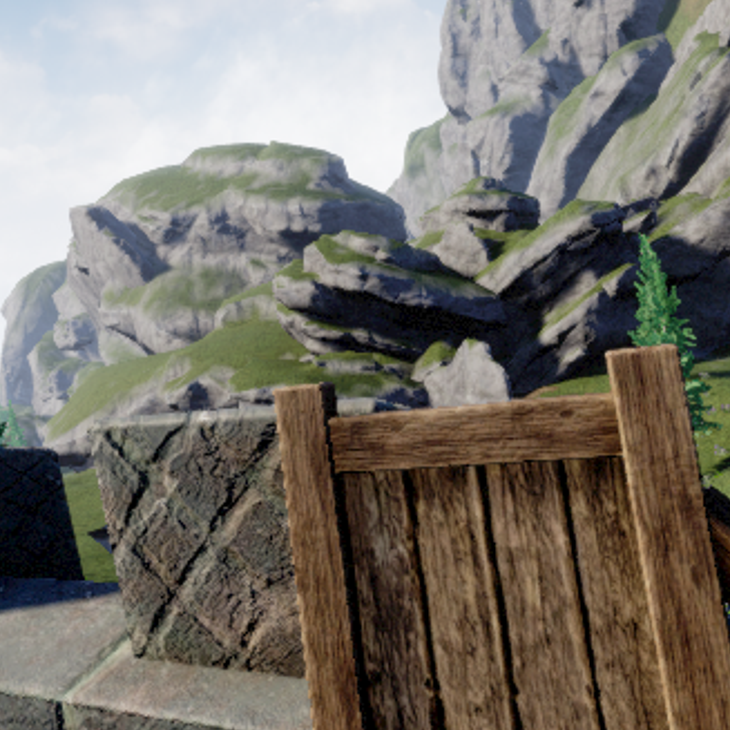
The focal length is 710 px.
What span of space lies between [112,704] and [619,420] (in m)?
2.22

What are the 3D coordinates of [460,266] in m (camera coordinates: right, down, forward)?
(8.02, -8.83, 63.26)

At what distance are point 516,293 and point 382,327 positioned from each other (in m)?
11.1

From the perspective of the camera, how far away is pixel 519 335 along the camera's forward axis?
198ft

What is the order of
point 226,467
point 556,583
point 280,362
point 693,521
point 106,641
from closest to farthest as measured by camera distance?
1. point 693,521
2. point 556,583
3. point 226,467
4. point 106,641
5. point 280,362

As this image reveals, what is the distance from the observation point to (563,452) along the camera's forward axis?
6.52 feet

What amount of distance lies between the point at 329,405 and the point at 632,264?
192 ft

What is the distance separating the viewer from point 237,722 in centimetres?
266

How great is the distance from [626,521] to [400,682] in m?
0.78

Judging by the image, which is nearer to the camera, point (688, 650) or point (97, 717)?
point (688, 650)

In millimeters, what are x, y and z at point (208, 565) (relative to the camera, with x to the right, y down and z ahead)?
(-643, 794, 2907)

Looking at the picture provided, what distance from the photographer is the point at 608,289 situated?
56711mm

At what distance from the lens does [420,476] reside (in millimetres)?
2125

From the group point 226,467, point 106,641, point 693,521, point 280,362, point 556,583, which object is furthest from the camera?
point 280,362

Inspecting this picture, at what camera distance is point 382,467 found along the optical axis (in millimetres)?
2123

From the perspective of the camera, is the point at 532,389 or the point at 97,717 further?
the point at 532,389

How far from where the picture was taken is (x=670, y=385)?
6.21ft

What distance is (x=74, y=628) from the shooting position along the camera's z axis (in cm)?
350

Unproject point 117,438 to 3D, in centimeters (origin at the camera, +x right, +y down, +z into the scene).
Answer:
(-105, 30, 293)

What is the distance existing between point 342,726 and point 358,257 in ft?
185

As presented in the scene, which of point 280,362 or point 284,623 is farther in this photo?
point 280,362

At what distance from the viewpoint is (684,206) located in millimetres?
63759

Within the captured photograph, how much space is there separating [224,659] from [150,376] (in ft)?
219
